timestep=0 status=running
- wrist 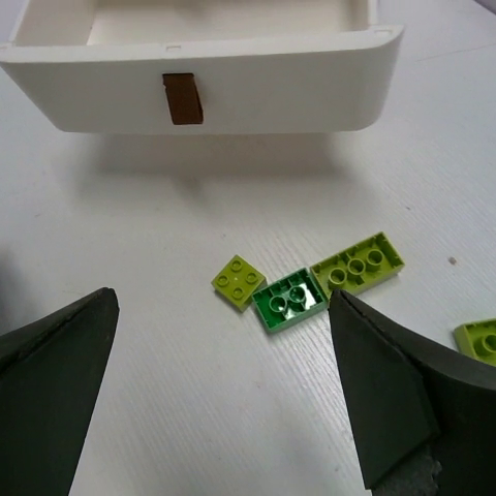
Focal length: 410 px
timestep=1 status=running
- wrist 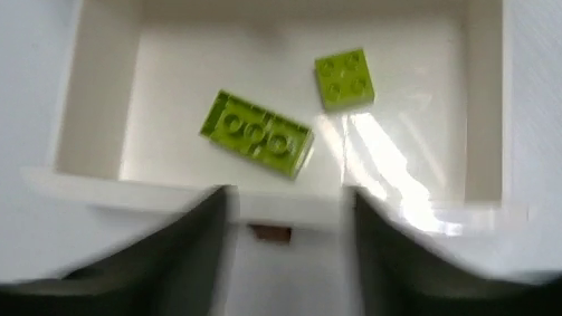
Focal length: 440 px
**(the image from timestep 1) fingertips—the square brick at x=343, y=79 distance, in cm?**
14.2 centimetres.

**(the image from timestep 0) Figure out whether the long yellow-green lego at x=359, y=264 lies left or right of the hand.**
Hmm, right.

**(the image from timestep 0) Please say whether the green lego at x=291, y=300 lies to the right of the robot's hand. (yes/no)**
yes

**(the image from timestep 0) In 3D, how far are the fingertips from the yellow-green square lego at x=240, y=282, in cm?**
16.9 centimetres.

